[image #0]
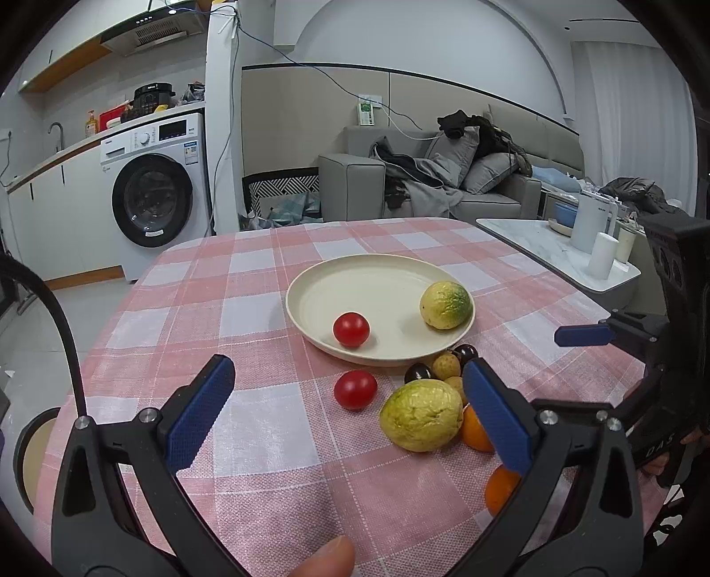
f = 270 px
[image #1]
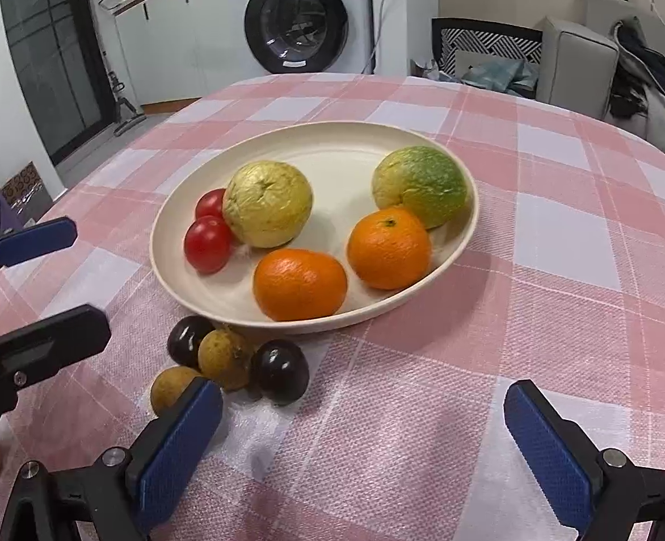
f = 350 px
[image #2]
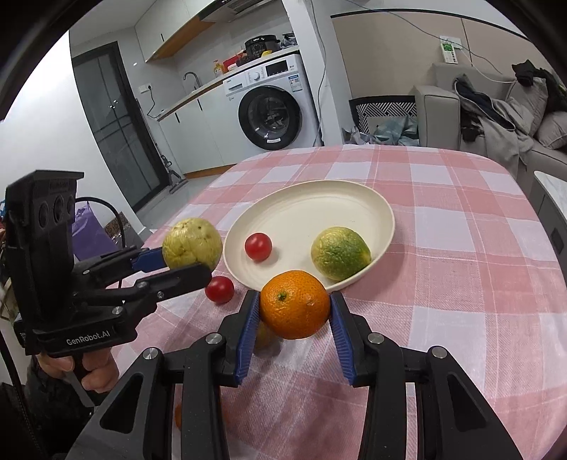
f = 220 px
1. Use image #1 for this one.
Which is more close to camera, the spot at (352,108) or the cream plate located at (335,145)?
The cream plate located at (335,145).
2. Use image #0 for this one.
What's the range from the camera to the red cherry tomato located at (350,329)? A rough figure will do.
Around 233 millimeters.
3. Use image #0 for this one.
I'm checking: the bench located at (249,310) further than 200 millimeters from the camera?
Yep.
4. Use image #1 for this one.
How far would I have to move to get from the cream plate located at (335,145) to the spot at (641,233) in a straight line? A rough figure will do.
Around 254 millimeters.
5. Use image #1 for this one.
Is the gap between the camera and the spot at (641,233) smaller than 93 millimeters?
Nope.
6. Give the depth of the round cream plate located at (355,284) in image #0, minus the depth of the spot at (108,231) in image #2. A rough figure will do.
-755 millimeters.
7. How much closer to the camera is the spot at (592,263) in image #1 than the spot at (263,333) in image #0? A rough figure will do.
96 millimeters.
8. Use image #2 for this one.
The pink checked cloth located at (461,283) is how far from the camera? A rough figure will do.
Around 158 millimeters.
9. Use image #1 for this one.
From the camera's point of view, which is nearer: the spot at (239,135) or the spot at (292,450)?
The spot at (292,450).
